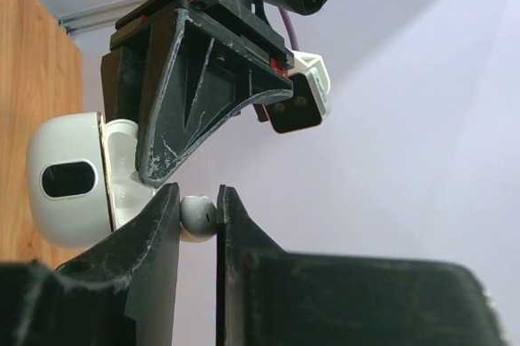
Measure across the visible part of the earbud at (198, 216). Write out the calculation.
Real size ≈ 1.6 cm
Opposite edges: (198, 196), (198, 241)
Size in the image = 241 - 196 = 45 px
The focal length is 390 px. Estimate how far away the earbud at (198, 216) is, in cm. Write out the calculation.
Distance from the camera = focal length * real size / size in the image = 390 * 1.6 / 45 = 13.9 cm
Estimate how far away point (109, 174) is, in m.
0.15
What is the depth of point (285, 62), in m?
0.23
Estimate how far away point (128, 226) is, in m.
0.10
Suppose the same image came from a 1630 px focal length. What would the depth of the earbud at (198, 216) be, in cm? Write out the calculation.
Distance from the camera = focal length * real size / size in the image = 1630 * 1.6 / 45 = 58.0 cm
